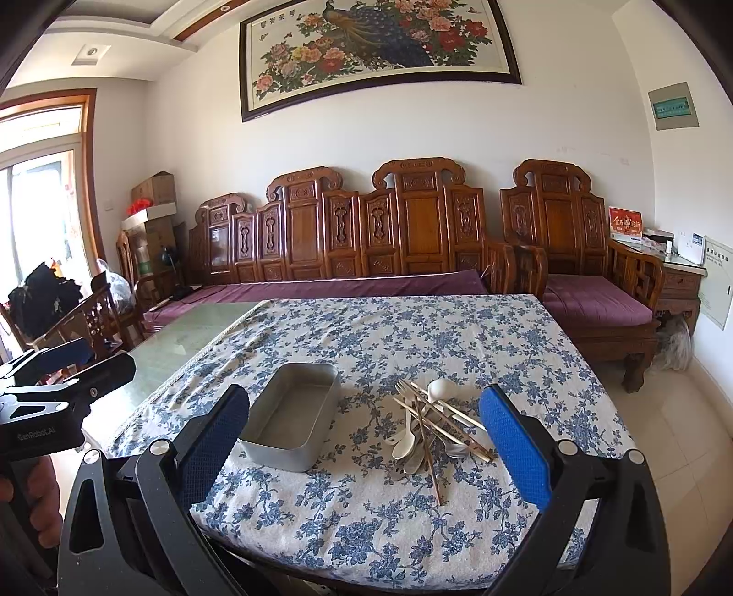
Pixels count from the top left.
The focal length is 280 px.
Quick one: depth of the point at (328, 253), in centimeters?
163.0 centimeters
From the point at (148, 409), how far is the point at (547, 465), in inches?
27.9 inches
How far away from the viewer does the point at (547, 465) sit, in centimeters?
6.0 centimeters
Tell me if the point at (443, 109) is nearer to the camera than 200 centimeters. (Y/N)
Y
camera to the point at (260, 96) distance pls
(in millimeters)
1404 millimeters
